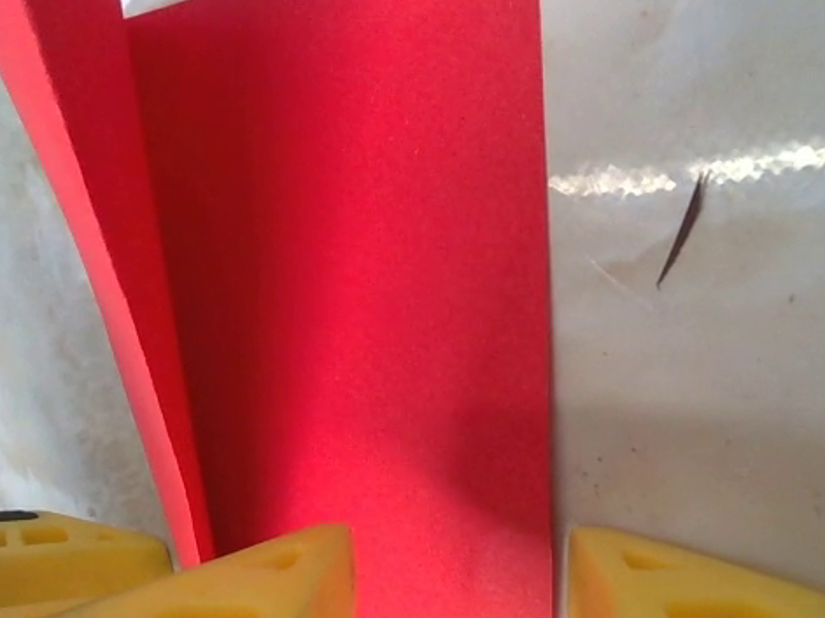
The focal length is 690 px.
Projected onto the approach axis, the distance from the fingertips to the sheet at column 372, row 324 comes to 2.1 centimeters.
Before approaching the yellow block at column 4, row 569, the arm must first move 9.9 centimeters to the left and 4.5 centimeters down.
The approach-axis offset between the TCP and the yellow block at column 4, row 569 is 3.9 centimeters.
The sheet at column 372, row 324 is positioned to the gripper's left.
